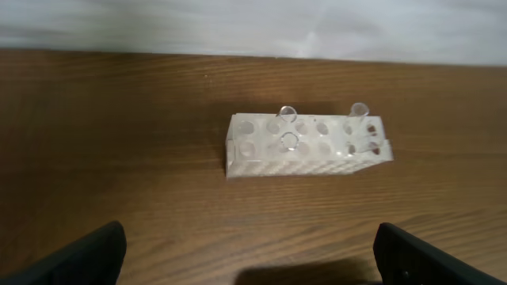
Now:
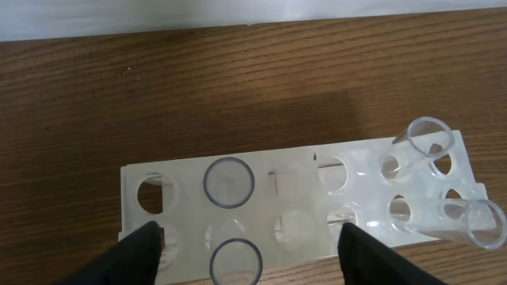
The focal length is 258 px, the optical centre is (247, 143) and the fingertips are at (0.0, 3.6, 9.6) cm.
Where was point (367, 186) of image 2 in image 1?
[337, 136]
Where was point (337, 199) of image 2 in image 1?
[324, 140]
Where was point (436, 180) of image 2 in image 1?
[368, 136]
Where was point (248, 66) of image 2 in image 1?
[274, 82]
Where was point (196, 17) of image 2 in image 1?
[246, 50]
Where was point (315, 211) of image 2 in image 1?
[314, 144]
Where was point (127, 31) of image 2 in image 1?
[204, 53]
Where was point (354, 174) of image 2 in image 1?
[332, 130]
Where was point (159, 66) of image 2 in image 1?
[223, 76]
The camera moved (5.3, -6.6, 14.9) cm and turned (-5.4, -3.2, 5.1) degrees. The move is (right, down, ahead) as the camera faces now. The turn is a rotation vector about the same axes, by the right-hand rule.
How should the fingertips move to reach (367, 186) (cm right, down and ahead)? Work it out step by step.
In image 1: (337, 136)
Lens distortion: small
With the camera's turn undone = (337, 136) rotated by (5.4, 3.2, -5.1) degrees = (352, 102)
Parallax in y = 102 - 186 = -84 px
Pixels from centre = 102 - 143 = -41 px
Depth = (focal length * move down - pixels from centre * move ahead) / parallax = (258 * (-6.6) - (-41) * 14.9) / (-84) = (-1702.8 - (-610.9)) / (-84) = -1091.9 / (-84) = 13.0 cm
Right of the camera = (x - centre x) * depth / focal length = (367 - 247) * 13.0 / 258 = 6.0 cm
Down from the camera = (y - centre y) * depth / focal length = (186 - 143) * 13.0 / 258 = 2.2 cm
From the fingertips = (right, down, depth) - fingertips = (6.0, 2.2, 13.0) - (0.0, 3.6, 9.6) = (6.0, -1.4, 3.4) cm
Would closing now pinch that exact spot? no
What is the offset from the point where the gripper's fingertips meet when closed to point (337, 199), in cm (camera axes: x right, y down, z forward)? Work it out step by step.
In image 1: (324, 140)
Lens distortion: small
With the camera's turn undone = (324, 140) rotated by (5.4, 3.2, -5.1) degrees = (339, 108)
Parallax in y = 108 - 199 = -91 px
Pixels from centre = 108 - 143 = -35 px
Depth = (focal length * move down - pixels from centre * move ahead) / parallax = (258 * (-6.6) - (-35) * 14.9) / (-91) = (-1702.8 - (-521.5)) / (-91) = -1181.3 / (-91) = 13.0 cm
Right of the camera = (x - centre x) * depth / focal length = (337 - 247) * 13.0 / 258 = 4.5 cm
Down from the camera = (y - centre y) * depth / focal length = (199 - 143) * 13.0 / 258 = 2.8 cm
From the fingertips = (right, down, depth) - fingertips = (4.5, 2.8, 13.0) - (0.0, 3.6, 9.6) = (4.5, -0.8, 3.4) cm
Would closing now pinch that exact spot? no
